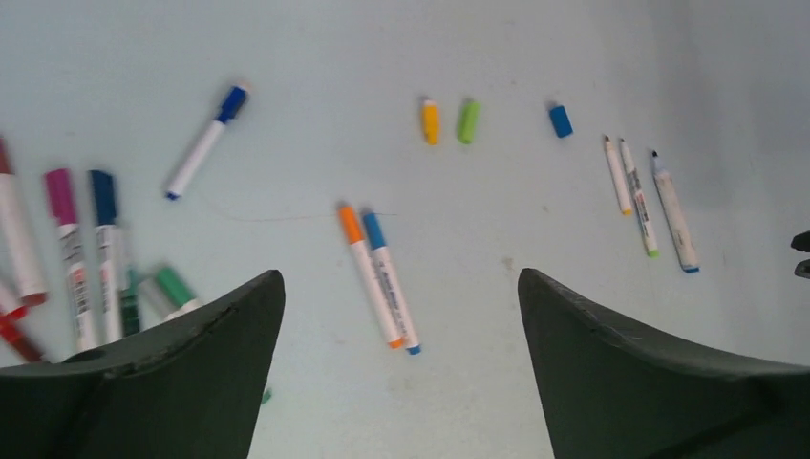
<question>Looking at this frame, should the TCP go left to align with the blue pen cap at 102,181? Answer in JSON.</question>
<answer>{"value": true}</answer>
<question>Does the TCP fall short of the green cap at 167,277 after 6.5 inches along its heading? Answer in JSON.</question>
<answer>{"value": false}</answer>
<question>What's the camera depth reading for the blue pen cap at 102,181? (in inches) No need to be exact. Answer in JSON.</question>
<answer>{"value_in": 11}</answer>
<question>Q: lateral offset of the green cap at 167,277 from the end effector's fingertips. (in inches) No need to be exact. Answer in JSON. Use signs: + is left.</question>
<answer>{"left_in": 7}</answer>
